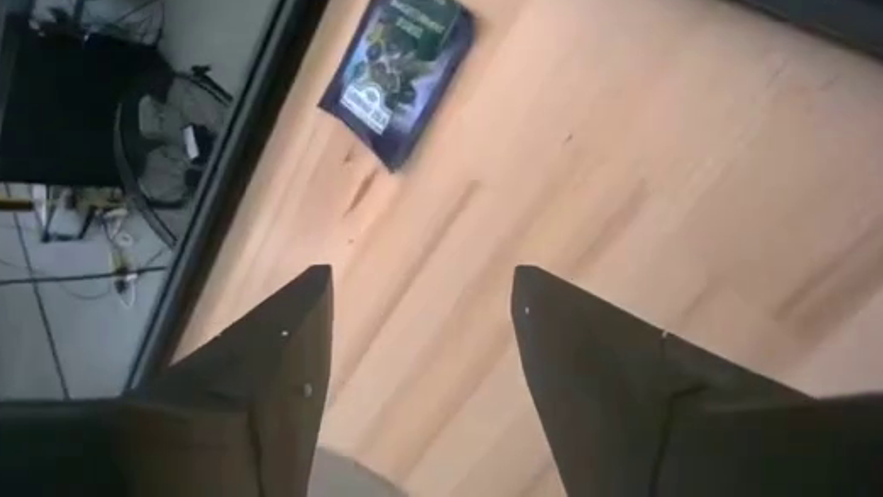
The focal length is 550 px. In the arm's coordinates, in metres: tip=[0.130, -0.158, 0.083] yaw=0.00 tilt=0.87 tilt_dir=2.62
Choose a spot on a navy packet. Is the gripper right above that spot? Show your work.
Navy packet: at (395, 65)
Going straight down, the gripper lands at: (623, 260)
Offset right in the image ≈ -0.098 m
Offset up in the image ≈ 0.080 m
Image right, in the arm's axes = (cos(yaw), sin(yaw)) = (cos(0.00), sin(0.00)) = (1.000, 0.000)
Image up, in the arm's axes = (-sin(yaw), cos(yaw)) = (0.000, 1.000)
Move = offset right × image right + offset up × image up = -0.098 × (1.000, 0.000) + 0.080 × (0.000, 1.000) = (-0.098, 0.080) m
Goal = tip + move = (0.130, -0.158) + (-0.098, 0.080) = (0.032, -0.078) m
Distance to move = √((-0.098)² + 0.080²) = 0.127 m
Lined up (within 0.02 m)? 0.127 ≥ 0.02, so no
